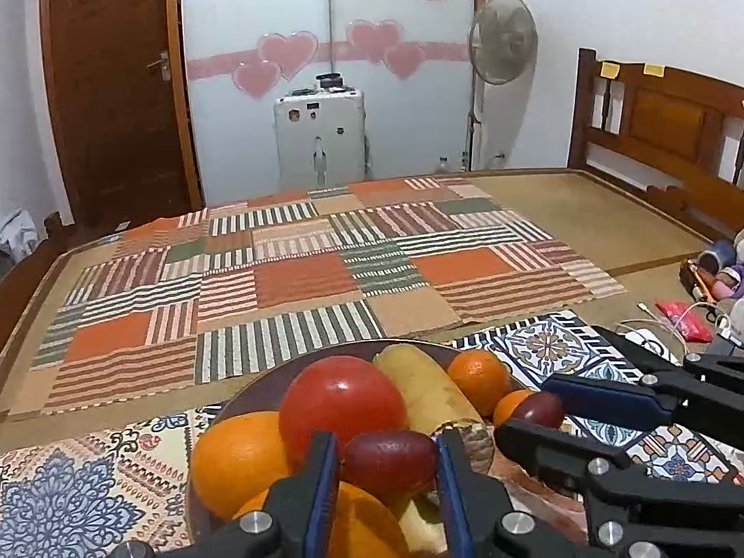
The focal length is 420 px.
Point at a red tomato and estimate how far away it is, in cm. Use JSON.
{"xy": [341, 405], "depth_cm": 14.3}
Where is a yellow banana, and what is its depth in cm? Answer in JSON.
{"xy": [424, 392], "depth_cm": 18.0}
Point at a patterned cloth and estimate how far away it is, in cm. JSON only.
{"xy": [46, 512], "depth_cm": 18.4}
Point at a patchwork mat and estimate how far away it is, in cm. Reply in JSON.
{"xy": [286, 284], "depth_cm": 75.9}
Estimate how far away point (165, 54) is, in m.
1.74
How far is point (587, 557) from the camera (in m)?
0.07
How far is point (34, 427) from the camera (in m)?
0.46
